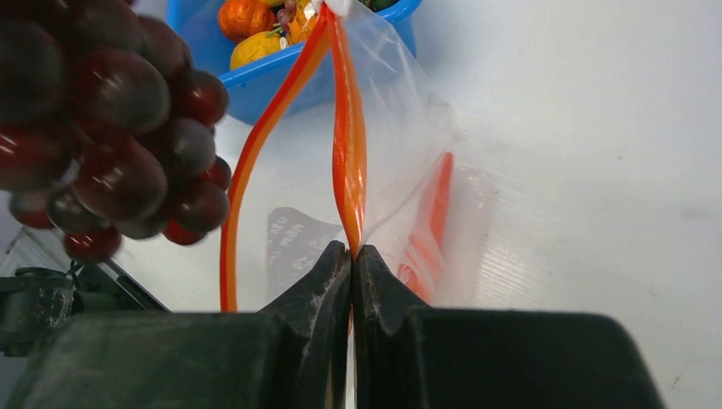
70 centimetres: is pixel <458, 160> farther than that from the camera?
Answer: No.
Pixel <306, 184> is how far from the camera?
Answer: About 45.8 centimetres.
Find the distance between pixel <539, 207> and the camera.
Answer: About 36.0 centimetres.
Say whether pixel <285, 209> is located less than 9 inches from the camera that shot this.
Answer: No.
